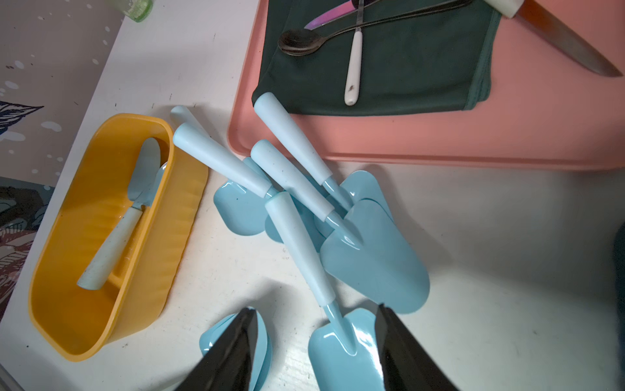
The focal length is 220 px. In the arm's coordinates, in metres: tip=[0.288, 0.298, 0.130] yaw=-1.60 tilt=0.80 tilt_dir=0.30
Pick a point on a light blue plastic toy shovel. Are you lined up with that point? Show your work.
Light blue plastic toy shovel: at (343, 357)
Where the gripper would land if lowered straight down: (352, 291)
Offset right in the image: about -0.013 m
Offset up in the image: about -0.053 m
Image right, in the arm's axes = (cos(yaw), sin(yaw)) = (cos(-1.60), sin(-1.60)) = (-0.029, -1.000)
Image up, in the arm's axes = (-sin(yaw), cos(yaw)) = (1.000, -0.029)
Move = offset right * image right + offset up * image up = -0.013 * (-0.029, -1.000) + (-0.053) * (1.000, -0.029) = (-0.053, 0.015) m
Target = tip + move = (0.288, 0.298) + (-0.053, 0.015) = (0.235, 0.313) m
Distance to move = sqrt((-0.053)^2 + 0.015^2) = 0.055 m
Lined up (within 0.02 m)? 0.055 >= 0.02, so no
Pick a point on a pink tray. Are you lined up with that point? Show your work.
Pink tray: at (550, 120)
Where the gripper would land if lowered straight down: (352, 291)
Offset right in the image: about 0.168 m
Offset up in the image: about 0.129 m
Image right, in the arm's axes = (cos(yaw), sin(yaw)) = (cos(-1.60), sin(-1.60)) = (-0.029, -1.000)
Image up, in the arm's axes = (-sin(yaw), cos(yaw)) = (1.000, -0.029)
Move = offset right * image right + offset up * image up = 0.168 * (-0.029, -1.000) + 0.129 * (1.000, -0.029) = (0.124, -0.172) m
Target = tip + move = (0.288, 0.298) + (0.124, -0.172) = (0.412, 0.126) m
Distance to move = sqrt(0.124^2 + (-0.172)^2) = 0.212 m
Lined up (within 0.02 m)? 0.212 >= 0.02, so no
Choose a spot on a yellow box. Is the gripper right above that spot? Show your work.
Yellow box: at (81, 319)
Where the gripper would land if lowered straight down: (352, 291)
Offset right in the image: about -0.318 m
Offset up in the image: about -0.040 m
Image right, in the arm's axes = (cos(yaw), sin(yaw)) = (cos(-1.60), sin(-1.60)) = (-0.029, -1.000)
Image up, in the arm's axes = (-sin(yaw), cos(yaw)) = (1.000, -0.029)
Move = offset right * image right + offset up * image up = -0.318 * (-0.029, -1.000) + (-0.040) * (1.000, -0.029) = (-0.031, 0.319) m
Target = tip + move = (0.288, 0.298) + (-0.031, 0.319) = (0.257, 0.617) m
Distance to move = sqrt((-0.031)^2 + 0.319^2) = 0.321 m
Lined up (within 0.02 m)? 0.321 >= 0.02, so no
